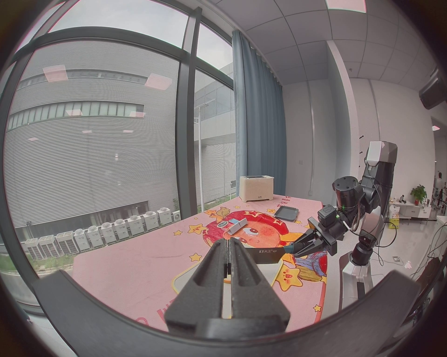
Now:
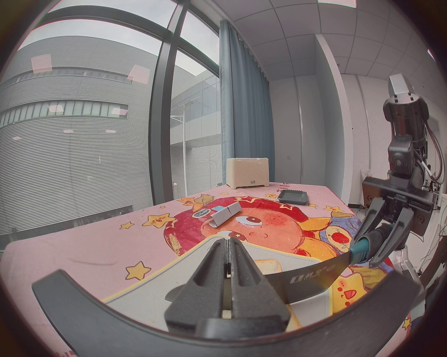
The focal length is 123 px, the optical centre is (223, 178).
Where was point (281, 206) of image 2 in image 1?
[275, 221]
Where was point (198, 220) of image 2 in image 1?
[221, 229]
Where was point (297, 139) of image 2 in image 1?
[308, 144]
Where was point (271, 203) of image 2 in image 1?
[269, 218]
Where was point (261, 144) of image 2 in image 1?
[273, 152]
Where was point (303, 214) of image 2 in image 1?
[286, 229]
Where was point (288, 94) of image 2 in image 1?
[301, 98]
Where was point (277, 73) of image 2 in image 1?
[290, 77]
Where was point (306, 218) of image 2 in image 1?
[287, 232]
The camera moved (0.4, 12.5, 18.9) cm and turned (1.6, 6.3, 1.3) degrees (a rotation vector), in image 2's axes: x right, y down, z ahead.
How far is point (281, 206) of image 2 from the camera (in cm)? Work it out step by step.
Match in image 1: (275, 221)
Lens distortion: too large to triangulate
Estimated depth ≈ 35.5 cm
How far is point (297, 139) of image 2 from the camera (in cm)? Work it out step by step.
Match in image 1: (308, 144)
Lens distortion: too large to triangulate
Estimated depth ≈ 241.1 cm
